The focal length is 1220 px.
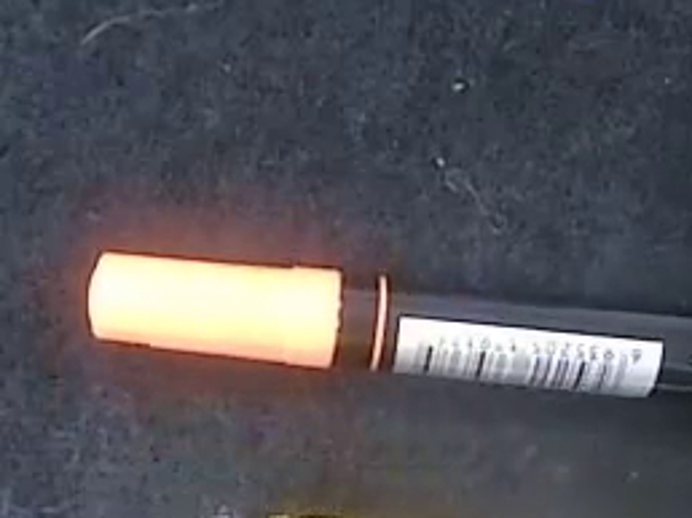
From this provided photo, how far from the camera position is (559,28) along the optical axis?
167 mm

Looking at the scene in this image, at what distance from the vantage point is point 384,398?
0.158m

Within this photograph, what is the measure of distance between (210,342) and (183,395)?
0.038ft

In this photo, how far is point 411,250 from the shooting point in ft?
0.530

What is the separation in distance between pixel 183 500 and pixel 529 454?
4.5 centimetres

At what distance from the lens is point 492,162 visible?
0.537 ft

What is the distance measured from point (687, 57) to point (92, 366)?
3.52 inches

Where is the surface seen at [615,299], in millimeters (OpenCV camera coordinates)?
(35, 5, 158)

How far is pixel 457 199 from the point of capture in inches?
6.41

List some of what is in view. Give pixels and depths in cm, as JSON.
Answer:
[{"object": "orange-and-black marker", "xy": [623, 363], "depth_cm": 14.7}]

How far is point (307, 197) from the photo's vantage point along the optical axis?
164 mm

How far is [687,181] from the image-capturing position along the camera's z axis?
16.2 centimetres

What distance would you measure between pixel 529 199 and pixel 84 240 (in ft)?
0.195

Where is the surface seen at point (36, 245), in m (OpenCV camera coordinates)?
(-0.041, -0.002, 0.164)

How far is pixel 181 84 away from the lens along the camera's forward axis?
16.8 centimetres
